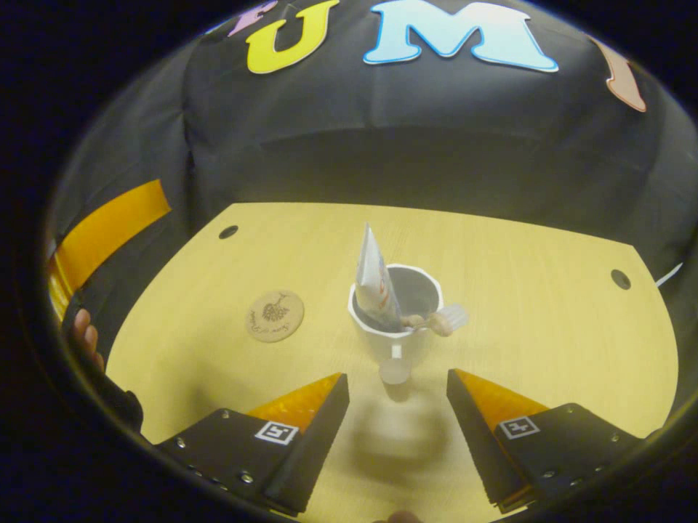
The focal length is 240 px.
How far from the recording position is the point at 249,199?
668 millimetres

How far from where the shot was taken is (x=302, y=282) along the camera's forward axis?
370 mm

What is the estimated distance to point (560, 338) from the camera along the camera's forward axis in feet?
0.625

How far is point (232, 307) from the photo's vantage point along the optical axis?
0.351 meters

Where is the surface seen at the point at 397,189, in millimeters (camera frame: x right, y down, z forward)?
(97, -175, 468)

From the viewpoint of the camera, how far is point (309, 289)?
35.6 cm

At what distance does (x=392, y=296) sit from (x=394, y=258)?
0.752 feet

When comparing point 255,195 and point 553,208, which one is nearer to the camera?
point 553,208

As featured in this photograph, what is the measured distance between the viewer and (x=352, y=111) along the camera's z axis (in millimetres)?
385

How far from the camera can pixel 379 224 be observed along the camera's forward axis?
46.7 centimetres

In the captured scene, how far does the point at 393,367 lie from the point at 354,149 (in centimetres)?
46.3

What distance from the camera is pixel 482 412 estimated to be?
0.239 feet

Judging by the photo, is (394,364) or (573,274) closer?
(394,364)

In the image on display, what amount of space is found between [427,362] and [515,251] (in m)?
0.274

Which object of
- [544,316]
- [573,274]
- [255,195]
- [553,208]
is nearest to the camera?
[544,316]

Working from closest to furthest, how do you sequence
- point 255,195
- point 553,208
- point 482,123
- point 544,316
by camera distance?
1. point 544,316
2. point 482,123
3. point 553,208
4. point 255,195

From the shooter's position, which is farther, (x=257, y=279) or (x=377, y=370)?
(x=257, y=279)

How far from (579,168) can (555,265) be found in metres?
0.236

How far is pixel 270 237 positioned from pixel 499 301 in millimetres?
462

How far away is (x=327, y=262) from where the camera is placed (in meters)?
0.401

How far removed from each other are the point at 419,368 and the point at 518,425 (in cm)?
18.9

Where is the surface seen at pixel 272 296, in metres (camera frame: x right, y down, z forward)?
(-0.123, 0.061, 0.354)

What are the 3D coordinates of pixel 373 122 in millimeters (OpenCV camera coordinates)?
(32, -312, 385)
